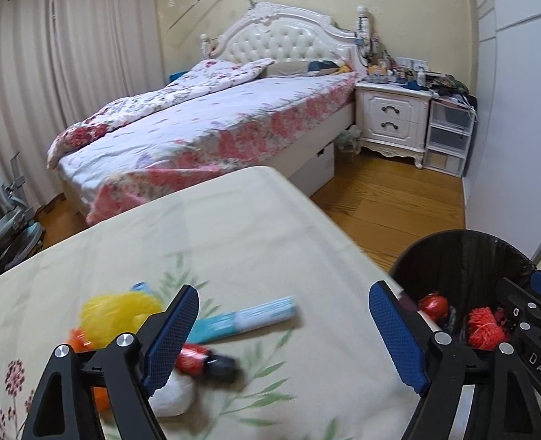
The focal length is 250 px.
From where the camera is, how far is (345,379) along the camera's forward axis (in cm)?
13.7

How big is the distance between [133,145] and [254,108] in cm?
45.5

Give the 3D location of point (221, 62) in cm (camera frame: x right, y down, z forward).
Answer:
(-50.4, -155.6, 210.1)

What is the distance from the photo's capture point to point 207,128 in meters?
0.710

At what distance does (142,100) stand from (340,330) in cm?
198.6

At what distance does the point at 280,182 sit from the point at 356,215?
98.8 cm

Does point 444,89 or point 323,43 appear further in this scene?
point 323,43

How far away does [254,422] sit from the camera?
0.398ft

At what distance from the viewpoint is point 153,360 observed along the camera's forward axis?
0.065 meters

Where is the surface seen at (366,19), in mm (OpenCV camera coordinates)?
(710, -1550, 1358)

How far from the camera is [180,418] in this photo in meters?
0.124

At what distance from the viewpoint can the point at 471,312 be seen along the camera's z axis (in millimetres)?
263

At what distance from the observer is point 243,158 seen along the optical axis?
80.6cm

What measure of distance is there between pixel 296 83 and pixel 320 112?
1.046 feet

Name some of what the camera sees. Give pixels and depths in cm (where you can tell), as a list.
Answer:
- yellow mesh puff (117,311)
- cream floral tablecloth (239,233): 27.2 cm
- white crumpled wad (170,395): 11.4 cm
- red net ball (484,325)

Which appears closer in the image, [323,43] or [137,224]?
[137,224]

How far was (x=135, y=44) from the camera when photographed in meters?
2.072
